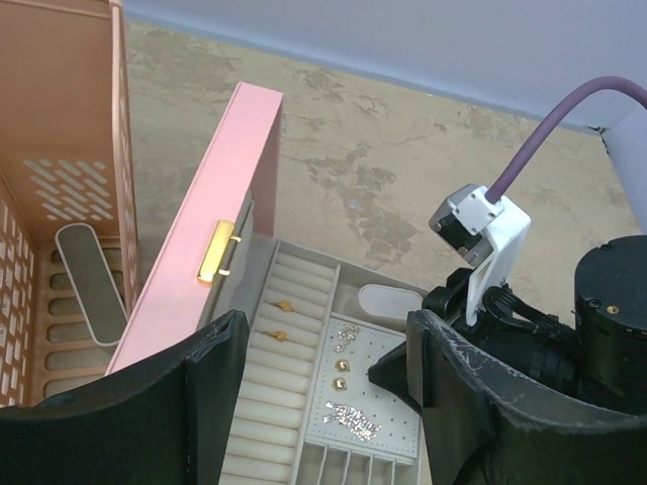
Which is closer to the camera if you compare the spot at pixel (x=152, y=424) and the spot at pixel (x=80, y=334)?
spot at pixel (x=152, y=424)
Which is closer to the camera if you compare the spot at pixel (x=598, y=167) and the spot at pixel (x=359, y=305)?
spot at pixel (x=359, y=305)
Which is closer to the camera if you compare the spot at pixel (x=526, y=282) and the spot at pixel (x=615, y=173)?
spot at pixel (x=526, y=282)
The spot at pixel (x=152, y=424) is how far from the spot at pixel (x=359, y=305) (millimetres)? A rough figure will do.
327
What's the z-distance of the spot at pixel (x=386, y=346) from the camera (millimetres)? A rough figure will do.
395
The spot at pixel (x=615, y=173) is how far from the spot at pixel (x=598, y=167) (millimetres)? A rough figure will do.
46
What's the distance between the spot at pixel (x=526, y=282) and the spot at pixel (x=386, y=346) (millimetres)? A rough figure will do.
306
